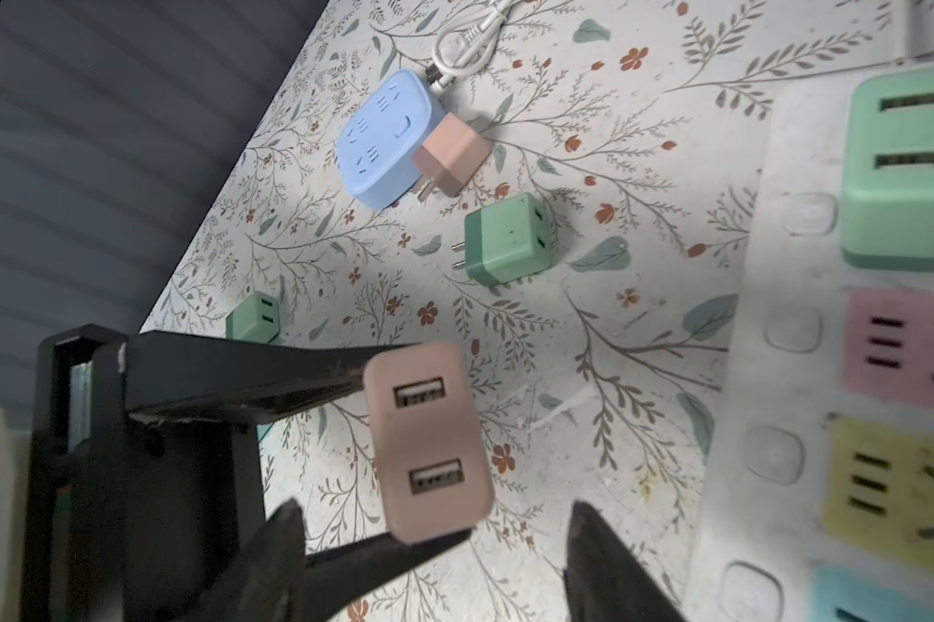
<question>If something moved straight from the lens to each object at the same pace, which trip, to the white power strip or the green plug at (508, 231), would be quicker?
[1] the green plug
[2] the white power strip</question>
<answer>2</answer>
<question>If the green plug were stacked directly on top of the white power strip, which way would the green plug have to shift sideways in the image: left or right?
[1] right
[2] left</question>
<answer>1</answer>
<question>To reach the green plug starting at the teal socket block at (912, 130), which would be the wrong way to move in the image, left or right?
[1] right
[2] left</question>
<answer>1</answer>
<question>Looking at this photo directly, which side of the picture is the white power strip on, right or left?
[1] left
[2] right</question>
<answer>2</answer>
